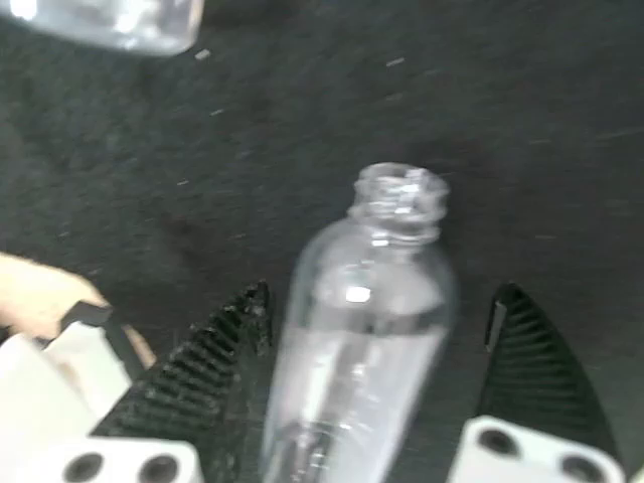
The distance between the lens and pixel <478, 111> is 11.6cm.
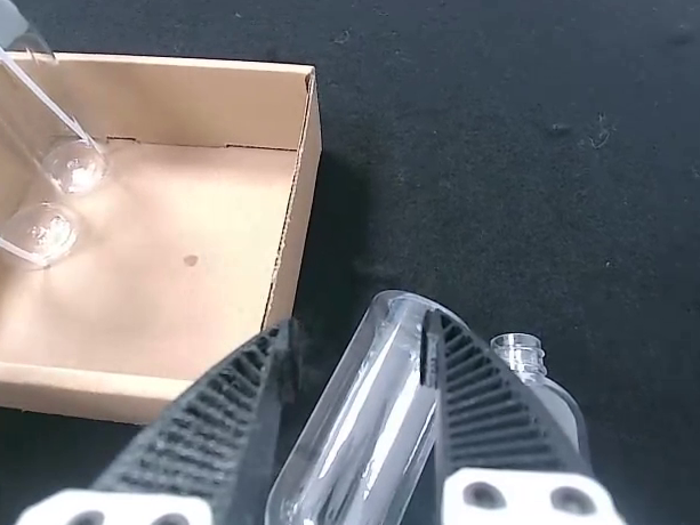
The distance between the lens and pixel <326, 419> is 18.9cm.
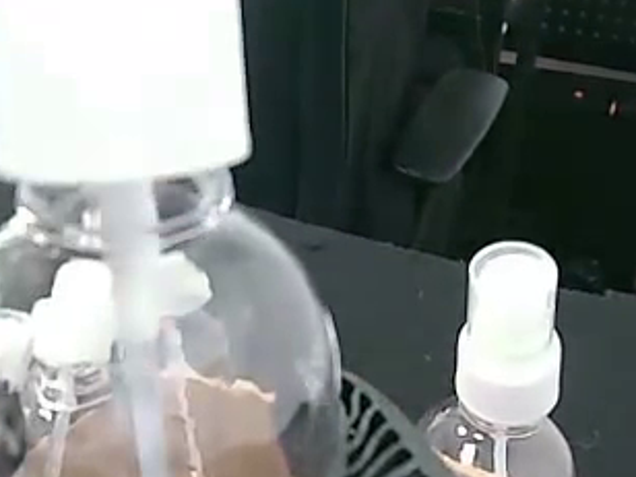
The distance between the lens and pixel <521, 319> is 21.8cm.
